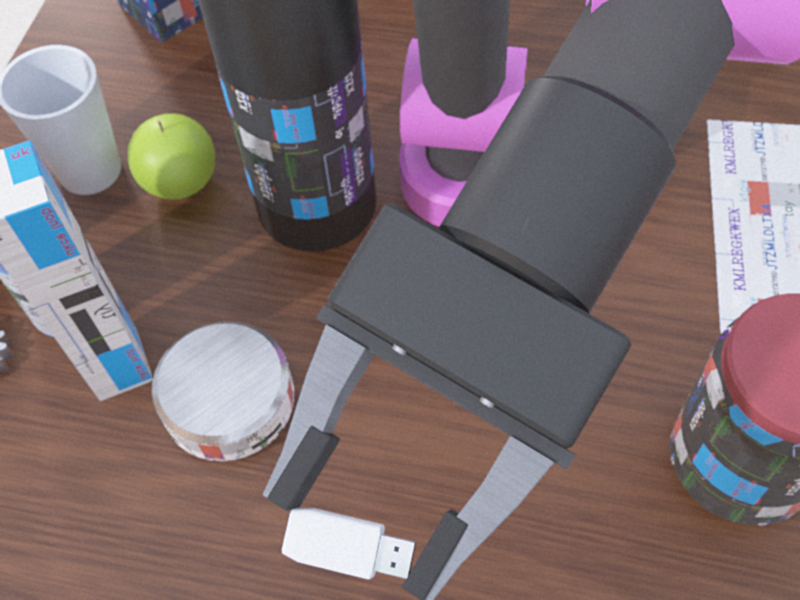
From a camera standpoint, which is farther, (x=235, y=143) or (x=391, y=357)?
(x=235, y=143)

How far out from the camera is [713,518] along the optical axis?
575mm

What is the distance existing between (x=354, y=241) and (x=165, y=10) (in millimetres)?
263

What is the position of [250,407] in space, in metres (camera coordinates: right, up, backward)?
(-0.091, -0.065, -0.585)

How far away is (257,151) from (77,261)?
5.58 inches

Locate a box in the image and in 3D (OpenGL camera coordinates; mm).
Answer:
(65,276), at (-179, 13, -516)

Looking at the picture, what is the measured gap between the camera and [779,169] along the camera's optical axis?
0.71m

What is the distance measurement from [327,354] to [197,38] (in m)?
0.54

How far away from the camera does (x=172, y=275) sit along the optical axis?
0.68m

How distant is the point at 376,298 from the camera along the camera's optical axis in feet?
1.05

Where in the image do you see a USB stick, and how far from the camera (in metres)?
(346, 544), 0.325 metres

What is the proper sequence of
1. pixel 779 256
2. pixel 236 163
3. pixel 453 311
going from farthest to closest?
pixel 236 163
pixel 779 256
pixel 453 311

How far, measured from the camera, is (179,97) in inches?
30.10

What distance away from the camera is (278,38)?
51.0 cm

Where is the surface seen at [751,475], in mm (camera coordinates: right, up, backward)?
(186, -93, -510)

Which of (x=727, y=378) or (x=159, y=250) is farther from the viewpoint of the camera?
(x=159, y=250)

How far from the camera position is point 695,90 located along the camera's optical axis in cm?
32.6

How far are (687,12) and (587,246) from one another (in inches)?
3.35

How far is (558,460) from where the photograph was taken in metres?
0.32
